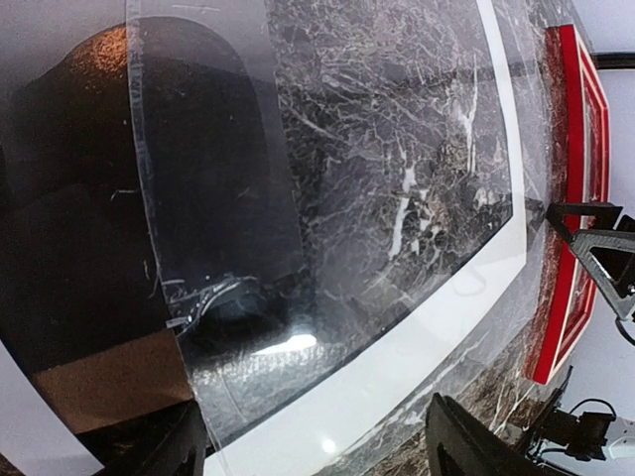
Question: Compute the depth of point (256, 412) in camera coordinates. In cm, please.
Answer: 10.8cm

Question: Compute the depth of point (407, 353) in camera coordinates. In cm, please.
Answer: 15.3cm

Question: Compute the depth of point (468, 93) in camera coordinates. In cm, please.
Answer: 15.6cm

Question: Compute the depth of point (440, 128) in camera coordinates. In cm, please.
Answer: 14.3cm

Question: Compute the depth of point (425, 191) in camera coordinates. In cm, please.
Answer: 14.2cm

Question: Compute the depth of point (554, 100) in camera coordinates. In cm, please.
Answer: 25.2cm

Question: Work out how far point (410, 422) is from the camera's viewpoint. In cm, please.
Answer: 17.0cm

